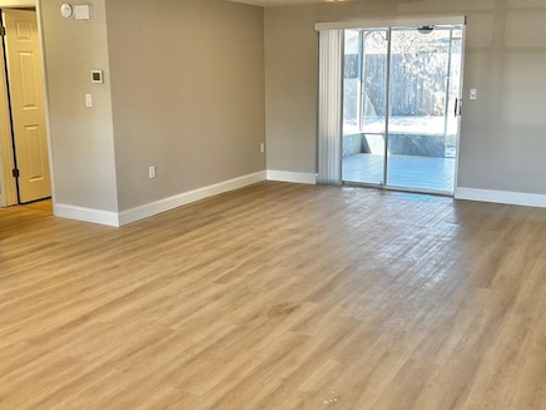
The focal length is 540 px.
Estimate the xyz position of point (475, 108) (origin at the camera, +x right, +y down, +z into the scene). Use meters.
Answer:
(2.32, -1.11, 6.05)

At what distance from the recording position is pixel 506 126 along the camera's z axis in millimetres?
5900

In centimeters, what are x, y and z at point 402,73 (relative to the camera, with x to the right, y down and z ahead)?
(163, -165, 665)

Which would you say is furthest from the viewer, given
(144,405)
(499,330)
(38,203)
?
(38,203)

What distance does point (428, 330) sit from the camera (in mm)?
3157

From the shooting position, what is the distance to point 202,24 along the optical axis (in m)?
6.08

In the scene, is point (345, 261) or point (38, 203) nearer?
point (345, 261)

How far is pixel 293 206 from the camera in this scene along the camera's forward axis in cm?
613

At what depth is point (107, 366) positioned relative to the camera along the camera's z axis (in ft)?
9.37

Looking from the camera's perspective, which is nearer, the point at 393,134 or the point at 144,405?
the point at 144,405

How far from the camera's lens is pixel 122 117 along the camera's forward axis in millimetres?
5265

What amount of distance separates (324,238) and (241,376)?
2.33 m

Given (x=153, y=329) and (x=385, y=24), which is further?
(x=385, y=24)

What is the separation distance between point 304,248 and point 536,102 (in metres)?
3.15

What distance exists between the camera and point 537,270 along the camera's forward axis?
403cm

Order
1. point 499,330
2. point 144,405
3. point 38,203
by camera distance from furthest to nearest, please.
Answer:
point 38,203 → point 499,330 → point 144,405

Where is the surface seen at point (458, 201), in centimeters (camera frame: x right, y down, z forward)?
(216, -4, 619)

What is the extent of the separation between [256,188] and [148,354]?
14.0 ft

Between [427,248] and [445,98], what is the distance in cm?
289

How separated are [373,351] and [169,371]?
108cm

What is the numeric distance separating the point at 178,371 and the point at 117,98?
10.5 ft

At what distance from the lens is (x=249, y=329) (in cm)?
323

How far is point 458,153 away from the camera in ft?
20.4
